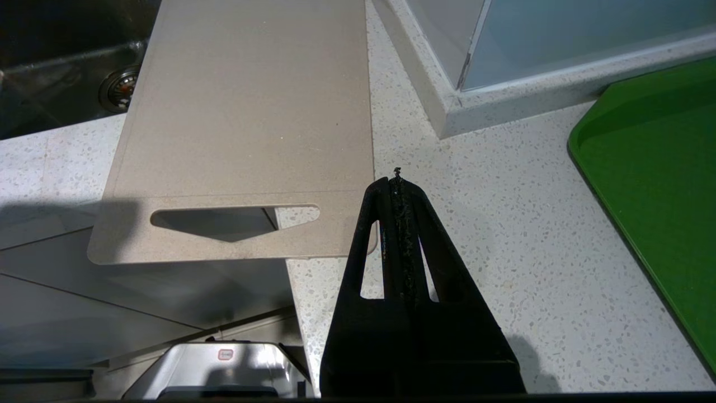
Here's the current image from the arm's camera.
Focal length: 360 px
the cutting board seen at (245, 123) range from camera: 37.8 centimeters
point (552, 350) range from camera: 28.5 centimeters
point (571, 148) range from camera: 35.5 centimeters
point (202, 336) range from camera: 107.6 centimeters
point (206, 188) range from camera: 34.8 centimeters
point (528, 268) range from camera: 31.4 centimeters
